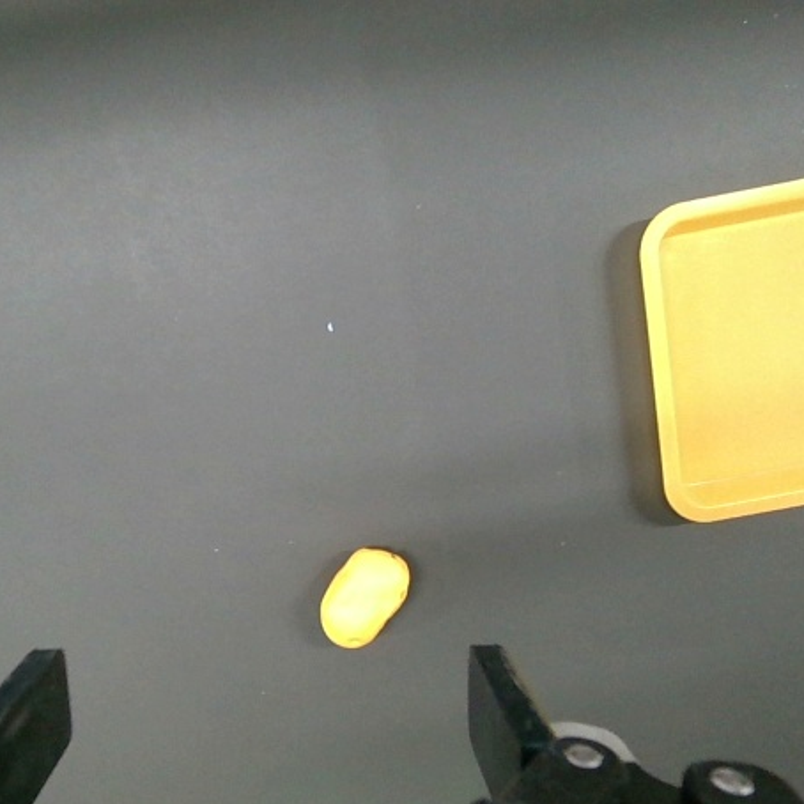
Looking at this frame, how far are the fingertips from the potato at (362, 595)? Give it in centimeters. A rough figure will do.
Something like 42 centimetres.

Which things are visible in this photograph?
The photograph shows a small, rounded yellow object resembling a potato, a yellow tray, and black gripper parts on a grey surface.

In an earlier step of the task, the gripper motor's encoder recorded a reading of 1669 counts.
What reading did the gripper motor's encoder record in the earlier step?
1669 counts

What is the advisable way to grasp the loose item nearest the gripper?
It should be grasped gently across its narrower sides, as its smooth, rounded shape could cause it to roll or slip.

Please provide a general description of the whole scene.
A plain dark grey surface is seen from above, with a small, rounded yellow object resting near the lower middle. A yellow tray with raised edges extends out of view on the right. Black gripper parts are visible along the bottom edge.

